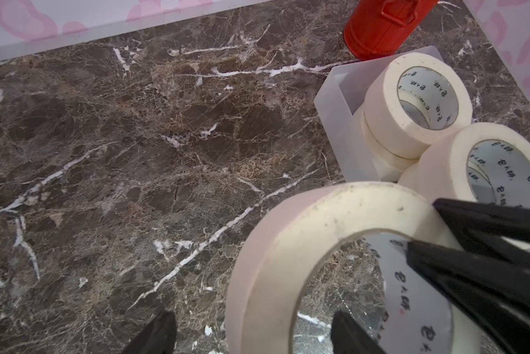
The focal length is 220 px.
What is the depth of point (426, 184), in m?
0.22
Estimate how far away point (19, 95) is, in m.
0.27
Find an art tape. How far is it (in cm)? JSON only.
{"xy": [391, 164], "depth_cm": 27.6}
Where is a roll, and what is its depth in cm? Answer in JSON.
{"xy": [417, 104], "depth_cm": 30.4}
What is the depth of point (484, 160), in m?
0.23
